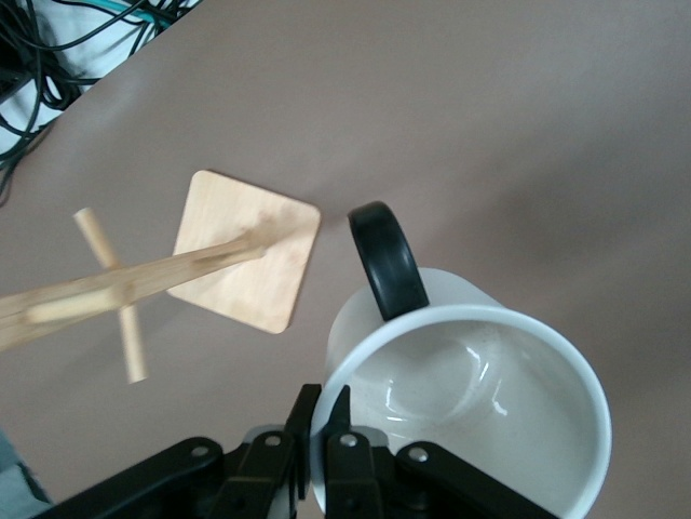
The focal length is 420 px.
what is distance of the spot at pixel x=470, y=44 to the camera
Round it. Write numbers in words.
Answer: Forty-five centimetres
I'd like to know which is nearer the camera: the spot at pixel x=255, y=327 or the spot at pixel x=388, y=454.
Answer: The spot at pixel x=388, y=454
Which one is more distant from the lens: the spot at pixel x=229, y=63 or the spot at pixel x=219, y=500?
Answer: The spot at pixel x=229, y=63
What is the distance between the camera and the spot at pixel x=474, y=264? Round it. Write numbers in words.
Answer: Forty-eight centimetres
Please report the distance between the lens and the spot at pixel x=407, y=199. Round it. Write numbers in words.
Answer: Forty-eight centimetres
Work out how far the spot at pixel x=474, y=264 is from the spot at pixel x=407, y=199. Round it. Write numbers in words.
Answer: Eleven centimetres
Distance of the spot at pixel x=229, y=63 relative to the spot at pixel x=470, y=44? Round it. Write numbers in words.
Answer: Twenty-seven centimetres
